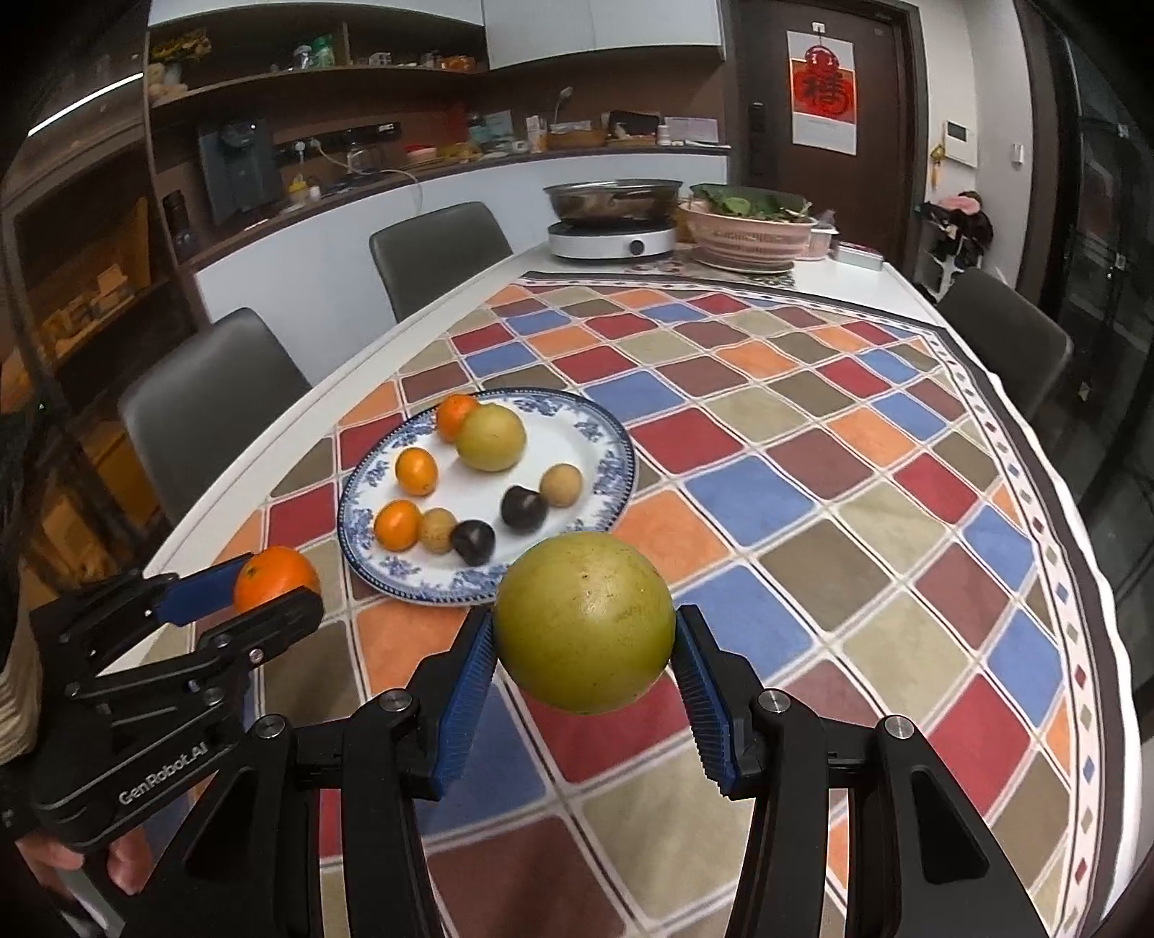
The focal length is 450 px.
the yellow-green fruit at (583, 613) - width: 0.044 meters.
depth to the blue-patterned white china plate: 0.342 meters.
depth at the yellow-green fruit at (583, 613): 0.097 meters.
